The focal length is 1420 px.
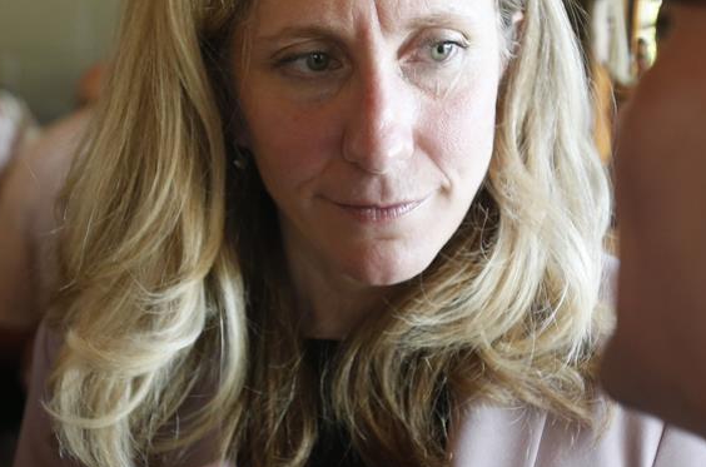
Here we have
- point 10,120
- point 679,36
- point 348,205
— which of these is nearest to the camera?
point 679,36

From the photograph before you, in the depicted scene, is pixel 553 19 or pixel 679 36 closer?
pixel 679 36

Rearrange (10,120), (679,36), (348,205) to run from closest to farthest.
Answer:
(679,36), (348,205), (10,120)

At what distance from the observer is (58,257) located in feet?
5.95

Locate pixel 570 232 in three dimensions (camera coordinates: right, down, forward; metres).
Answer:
(0.24, 0.00, 1.54)

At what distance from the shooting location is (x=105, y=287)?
5.11 feet

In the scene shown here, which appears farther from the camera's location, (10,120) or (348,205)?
(10,120)

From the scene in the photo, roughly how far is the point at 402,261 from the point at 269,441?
236 millimetres

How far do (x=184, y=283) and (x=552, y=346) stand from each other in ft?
1.32

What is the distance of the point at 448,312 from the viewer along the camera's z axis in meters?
1.46

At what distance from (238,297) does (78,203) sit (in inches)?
10.6

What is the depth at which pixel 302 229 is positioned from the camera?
1.51 metres

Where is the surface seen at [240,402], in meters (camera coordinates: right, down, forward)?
(-0.12, 0.18, 1.51)

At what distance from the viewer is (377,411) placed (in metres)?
1.45

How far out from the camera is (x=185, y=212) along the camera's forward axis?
1.57 m

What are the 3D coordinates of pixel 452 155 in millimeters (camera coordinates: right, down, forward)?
(102, -79, 1453)

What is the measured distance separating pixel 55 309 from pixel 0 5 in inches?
162

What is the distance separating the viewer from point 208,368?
1.54 meters

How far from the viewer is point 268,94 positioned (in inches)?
58.5

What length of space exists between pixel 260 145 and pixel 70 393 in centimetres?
33

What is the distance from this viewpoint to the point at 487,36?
149 centimetres

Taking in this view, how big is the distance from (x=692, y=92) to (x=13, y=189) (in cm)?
285

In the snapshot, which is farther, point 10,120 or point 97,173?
point 10,120
